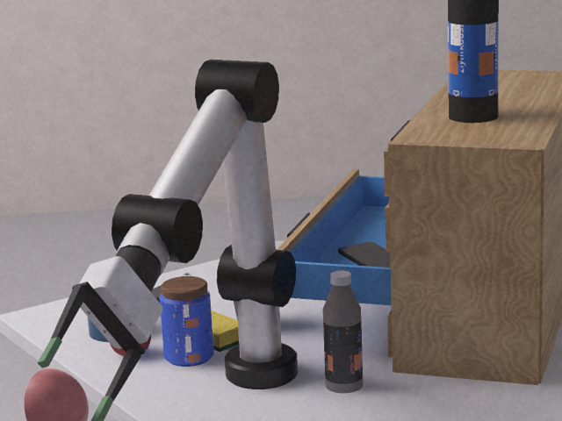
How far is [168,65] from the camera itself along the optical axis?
5.17m

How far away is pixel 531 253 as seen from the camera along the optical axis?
6.601ft

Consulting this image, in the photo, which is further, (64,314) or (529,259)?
(529,259)

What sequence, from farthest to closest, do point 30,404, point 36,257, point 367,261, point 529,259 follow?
point 36,257 > point 367,261 > point 529,259 > point 30,404

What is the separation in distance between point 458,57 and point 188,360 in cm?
62.5

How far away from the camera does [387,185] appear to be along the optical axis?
2.07 meters

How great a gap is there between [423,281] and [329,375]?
0.20 meters

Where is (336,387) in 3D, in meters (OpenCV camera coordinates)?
(0.083, 0.262, 2.073)

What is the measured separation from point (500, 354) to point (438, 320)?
10.3cm

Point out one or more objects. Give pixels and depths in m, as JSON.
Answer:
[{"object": "jar", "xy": [186, 321], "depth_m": 2.162}]

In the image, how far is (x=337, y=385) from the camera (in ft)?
6.79

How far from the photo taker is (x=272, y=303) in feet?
6.78

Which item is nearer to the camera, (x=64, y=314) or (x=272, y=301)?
(x=64, y=314)

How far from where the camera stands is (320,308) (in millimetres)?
2403

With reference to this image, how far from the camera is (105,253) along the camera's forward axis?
15.830 feet

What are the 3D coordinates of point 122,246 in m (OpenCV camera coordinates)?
(-0.204, 0.047, 1.804)

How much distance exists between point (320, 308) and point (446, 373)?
35.3 cm

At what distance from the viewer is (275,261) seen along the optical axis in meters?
2.05
